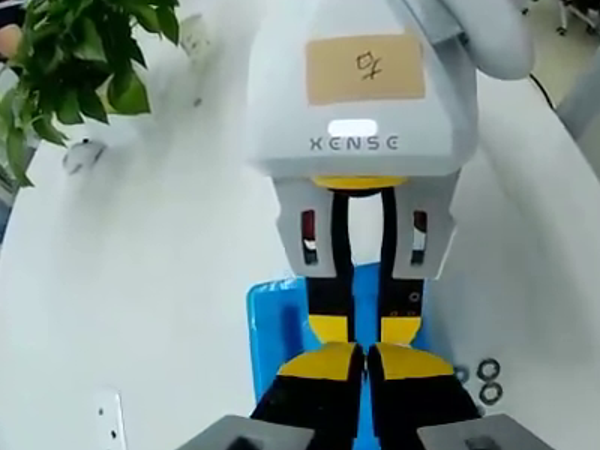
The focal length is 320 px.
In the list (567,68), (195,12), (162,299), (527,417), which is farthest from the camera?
(567,68)

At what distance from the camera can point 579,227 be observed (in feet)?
0.703

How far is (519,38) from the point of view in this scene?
0.050m

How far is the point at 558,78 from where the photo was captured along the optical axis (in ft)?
3.651

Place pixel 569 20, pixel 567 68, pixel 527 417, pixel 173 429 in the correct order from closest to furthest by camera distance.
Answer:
1. pixel 527 417
2. pixel 173 429
3. pixel 567 68
4. pixel 569 20

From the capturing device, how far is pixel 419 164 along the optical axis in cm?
6.6

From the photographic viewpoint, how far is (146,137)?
1.580 feet

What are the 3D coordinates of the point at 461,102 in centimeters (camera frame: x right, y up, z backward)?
(3.7, 2.9, -6.3)

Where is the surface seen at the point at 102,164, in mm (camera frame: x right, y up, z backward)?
(-372, 100, -499)

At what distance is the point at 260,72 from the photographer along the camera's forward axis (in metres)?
0.069

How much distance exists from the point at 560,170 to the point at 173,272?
1.431 ft

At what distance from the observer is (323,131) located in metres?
0.066

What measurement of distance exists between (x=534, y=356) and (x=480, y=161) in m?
0.200

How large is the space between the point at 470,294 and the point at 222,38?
655 millimetres

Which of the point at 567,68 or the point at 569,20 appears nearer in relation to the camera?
the point at 567,68

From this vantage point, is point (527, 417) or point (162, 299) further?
point (162, 299)

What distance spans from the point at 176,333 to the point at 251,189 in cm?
17.8

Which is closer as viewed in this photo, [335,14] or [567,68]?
[335,14]

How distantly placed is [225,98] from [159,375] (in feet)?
1.280

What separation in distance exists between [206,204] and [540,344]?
369 mm

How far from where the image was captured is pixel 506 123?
289 millimetres

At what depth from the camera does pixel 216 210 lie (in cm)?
35.5

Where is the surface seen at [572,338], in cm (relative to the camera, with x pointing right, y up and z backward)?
(21.9, -10.3, -17.9)
